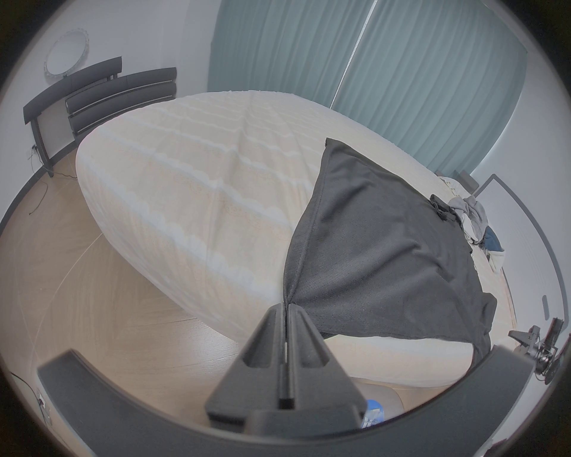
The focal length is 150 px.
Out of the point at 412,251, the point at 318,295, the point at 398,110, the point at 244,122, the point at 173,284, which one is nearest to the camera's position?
the point at 318,295

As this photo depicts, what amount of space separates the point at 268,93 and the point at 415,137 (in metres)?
1.451

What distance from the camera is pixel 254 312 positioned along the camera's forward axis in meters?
0.127

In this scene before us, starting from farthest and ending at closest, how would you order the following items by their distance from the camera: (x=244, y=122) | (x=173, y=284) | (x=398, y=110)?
(x=398, y=110), (x=244, y=122), (x=173, y=284)

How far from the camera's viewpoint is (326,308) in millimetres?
124

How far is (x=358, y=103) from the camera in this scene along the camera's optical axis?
1.153 m

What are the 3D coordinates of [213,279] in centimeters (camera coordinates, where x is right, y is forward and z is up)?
(-6.4, 12.7, -4.6)

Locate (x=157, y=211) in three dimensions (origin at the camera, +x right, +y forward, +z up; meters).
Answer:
(-0.136, 0.137, 0.019)

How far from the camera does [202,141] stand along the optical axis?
224 mm

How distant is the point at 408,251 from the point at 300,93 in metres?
1.818

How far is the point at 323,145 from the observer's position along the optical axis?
0.356 meters

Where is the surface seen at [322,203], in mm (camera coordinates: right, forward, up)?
(47, 190, 31)

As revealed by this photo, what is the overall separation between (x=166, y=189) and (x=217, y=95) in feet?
1.921

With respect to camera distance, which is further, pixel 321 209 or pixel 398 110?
pixel 398 110

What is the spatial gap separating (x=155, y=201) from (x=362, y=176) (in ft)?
1.086

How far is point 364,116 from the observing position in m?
1.209

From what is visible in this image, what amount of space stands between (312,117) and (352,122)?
1.652ft

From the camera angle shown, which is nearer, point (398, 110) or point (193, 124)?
point (193, 124)

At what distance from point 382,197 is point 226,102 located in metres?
0.552

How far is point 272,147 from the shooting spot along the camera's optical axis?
27.0 centimetres

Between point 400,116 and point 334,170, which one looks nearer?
point 334,170

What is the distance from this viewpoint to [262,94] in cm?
67.4

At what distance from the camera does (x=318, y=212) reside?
17.8 cm
